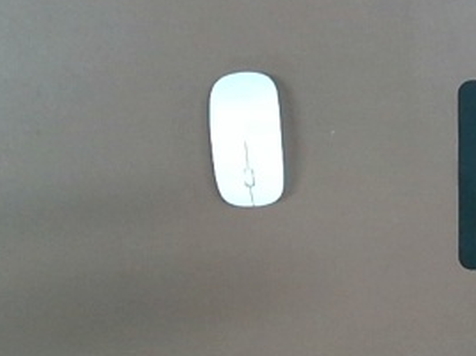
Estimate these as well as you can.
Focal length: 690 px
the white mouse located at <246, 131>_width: 5.9 centimetres.
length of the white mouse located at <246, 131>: 11.2 centimetres.
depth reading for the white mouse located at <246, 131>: 56.9 centimetres.
